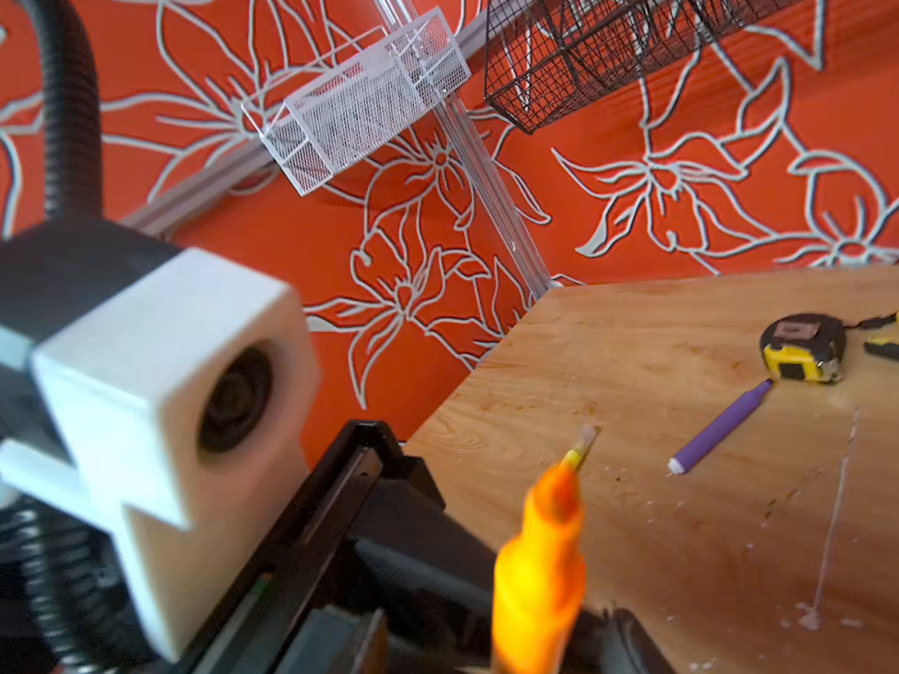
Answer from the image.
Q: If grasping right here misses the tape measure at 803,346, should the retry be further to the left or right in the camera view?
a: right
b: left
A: a
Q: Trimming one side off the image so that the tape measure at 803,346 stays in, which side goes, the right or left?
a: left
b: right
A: a
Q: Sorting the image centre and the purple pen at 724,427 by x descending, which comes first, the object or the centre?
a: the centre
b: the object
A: b
